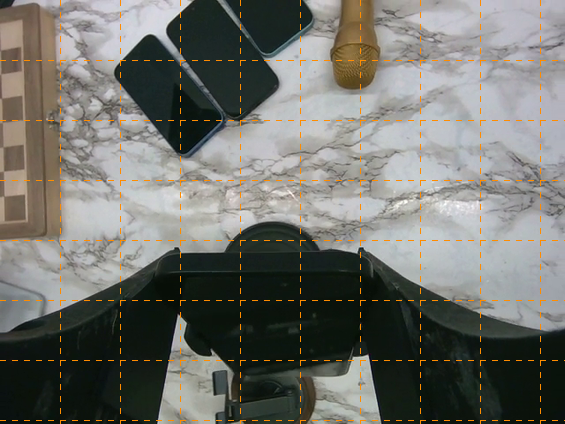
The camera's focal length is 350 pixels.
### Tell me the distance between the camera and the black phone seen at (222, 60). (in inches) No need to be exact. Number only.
16

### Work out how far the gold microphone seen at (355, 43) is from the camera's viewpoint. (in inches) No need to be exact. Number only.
13

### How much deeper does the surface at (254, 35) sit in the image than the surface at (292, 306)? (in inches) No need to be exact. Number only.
10

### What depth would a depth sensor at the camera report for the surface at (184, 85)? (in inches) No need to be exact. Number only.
16

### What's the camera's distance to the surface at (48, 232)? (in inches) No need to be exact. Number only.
16

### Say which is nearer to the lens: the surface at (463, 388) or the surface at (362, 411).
surface at (463, 388)

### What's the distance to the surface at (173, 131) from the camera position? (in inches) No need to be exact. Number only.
16

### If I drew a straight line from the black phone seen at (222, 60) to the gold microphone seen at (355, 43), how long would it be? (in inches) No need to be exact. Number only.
6

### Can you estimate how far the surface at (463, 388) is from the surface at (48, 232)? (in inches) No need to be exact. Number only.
19

